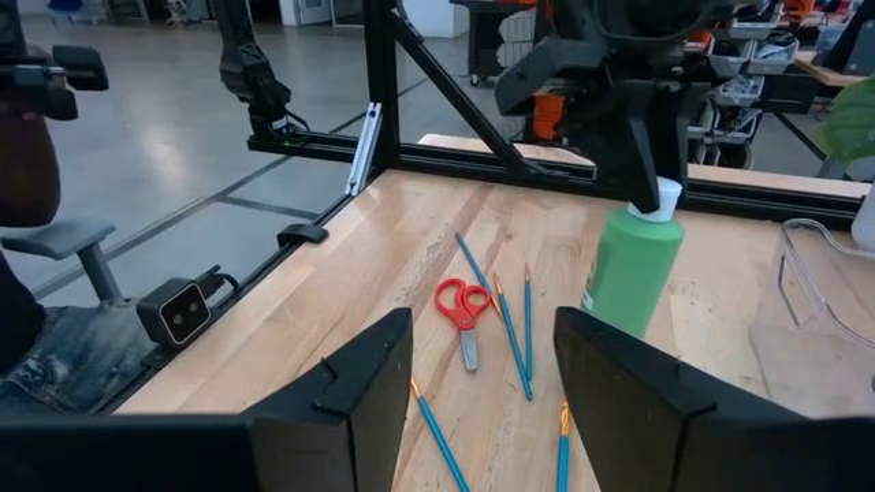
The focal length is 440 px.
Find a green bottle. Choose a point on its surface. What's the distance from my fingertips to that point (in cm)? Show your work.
Where the fingertips would meet: at (482, 322), depth ≈ 10.9 cm
Green bottle: at (643, 237), depth ≈ 27.3 cm
Forward = object depth - fingertip depth = 27.3 - 10.9 = 16.4 cm
Right of the fingertips ≈ 11.6 cm
Down from the fingertips ≈ -2.5 cm
Total distance = sqrt(forward^2 + right^2 + down^2) = sqrt(16.4^2 + 11.6^2 + (-2.5)^2) = 20.2 cm
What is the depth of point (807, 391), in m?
0.353
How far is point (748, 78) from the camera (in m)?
1.847
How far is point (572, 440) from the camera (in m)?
0.320
